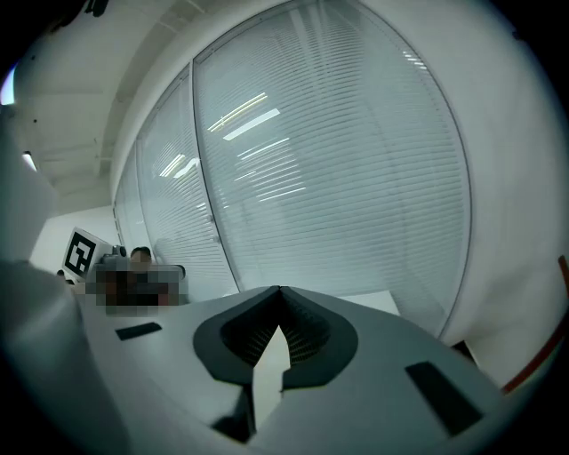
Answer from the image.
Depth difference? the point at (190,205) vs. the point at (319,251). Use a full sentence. The front-to-back separation from the point at (319,251) back to the point at (190,205) is 18.1 cm.
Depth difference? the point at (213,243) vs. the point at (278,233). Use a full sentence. The front-to-back separation from the point at (278,233) back to the point at (213,243) is 12.8 cm.
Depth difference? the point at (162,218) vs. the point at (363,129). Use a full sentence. The front-to-back separation from the point at (363,129) back to the point at (162,218) is 47.7 cm.
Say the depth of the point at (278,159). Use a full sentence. The picture puts the point at (278,159) at a depth of 46.1 cm.
